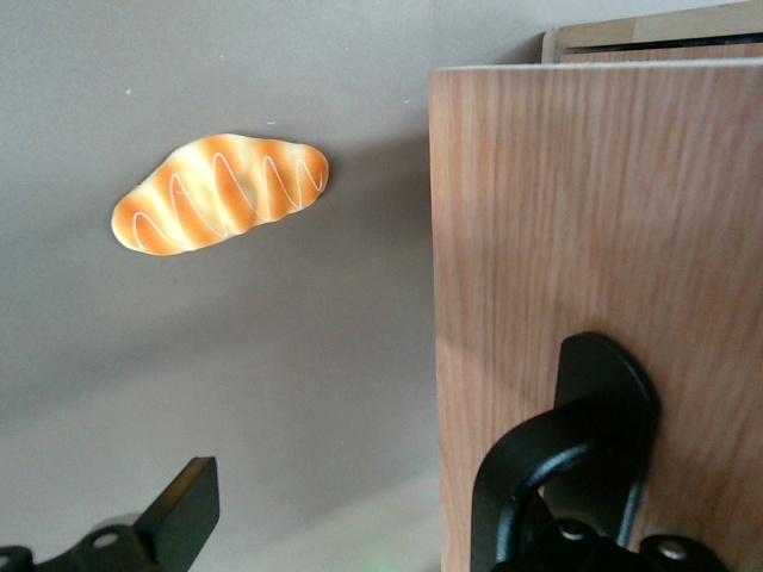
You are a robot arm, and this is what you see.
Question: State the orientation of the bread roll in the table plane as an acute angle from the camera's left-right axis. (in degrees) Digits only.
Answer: 15

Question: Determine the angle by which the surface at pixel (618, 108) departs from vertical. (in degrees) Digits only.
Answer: 7

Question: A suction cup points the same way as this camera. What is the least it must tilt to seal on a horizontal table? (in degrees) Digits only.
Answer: 30

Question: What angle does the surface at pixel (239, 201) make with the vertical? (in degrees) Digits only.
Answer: 77

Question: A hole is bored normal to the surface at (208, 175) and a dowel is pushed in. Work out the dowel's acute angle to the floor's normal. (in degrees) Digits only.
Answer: 23

